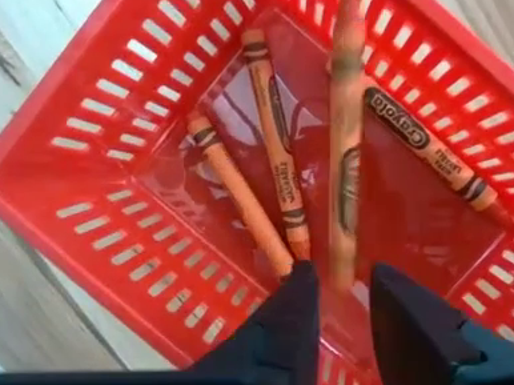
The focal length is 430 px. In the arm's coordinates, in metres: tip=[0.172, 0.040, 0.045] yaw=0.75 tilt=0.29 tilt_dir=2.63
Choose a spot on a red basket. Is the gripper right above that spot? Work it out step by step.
Red basket: at (95, 179)
Where the gripper would land: (351, 242)
Offset right in the image: about -0.086 m
Offset up in the image: about 0.025 m
Image right, in the arm's axes = (cos(yaw), sin(yaw)) = (cos(0.75), sin(0.75)) = (0.732, 0.682)
Image up, in the arm's axes = (-sin(yaw), cos(yaw)) = (-0.682, 0.732)
Move = offset right * image right + offset up * image up = -0.086 * (0.732, 0.682) + 0.025 * (-0.682, 0.732) = (-0.080, -0.040) m
Goal = tip + move = (0.172, 0.040) + (-0.080, -0.040) = (0.092, 0.000) m
Distance to move = sqrt((-0.080)^2 + (-0.040)^2) = 0.089 m
Lined up (within 0.02 m)? 0.089 >= 0.02, so no
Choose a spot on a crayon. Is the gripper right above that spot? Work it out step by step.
Crayon: at (255, 47)
Where the gripper would land: (351, 242)
Offset right in the image: about -0.035 m
Offset up in the image: about 0.071 m
Image right, in the arm's axes = (cos(yaw), sin(yaw)) = (cos(0.75), sin(0.75)) = (0.732, 0.682)
Image up, in the arm's axes = (-sin(yaw), cos(yaw)) = (-0.682, 0.732)
Move = offset right * image right + offset up * image up = -0.035 * (0.732, 0.682) + 0.071 * (-0.682, 0.732) = (-0.074, 0.028) m
Goal = tip + move = (0.172, 0.040) + (-0.074, 0.028) = (0.098, 0.068) m
Distance to move = sqrt((-0.074)^2 + 0.028^2) = 0.079 m
Lined up (within 0.02 m)? 0.079 >= 0.02, so no
